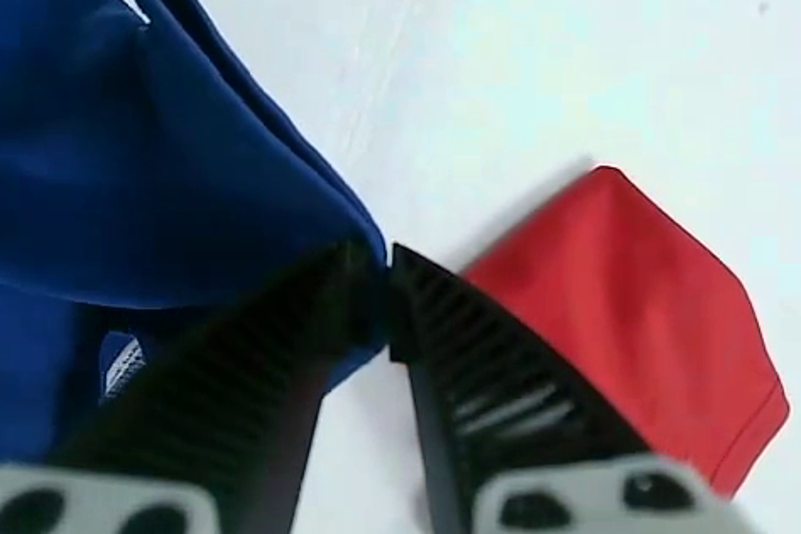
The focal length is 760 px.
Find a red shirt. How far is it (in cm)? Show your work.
Position in the image: (634, 308)
Endpoints: (531, 214), (776, 433)
Span in the image = sqrt((776 - 531)**2 + (433 - 214)**2) = 329 px
Real span ~ 14.9 cm
Distance = focal length * real span / span in the image = 760 * 14.9 / 329 = 34.4 cm
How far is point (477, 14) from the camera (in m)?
0.381
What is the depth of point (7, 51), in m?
0.261
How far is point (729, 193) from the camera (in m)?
0.415
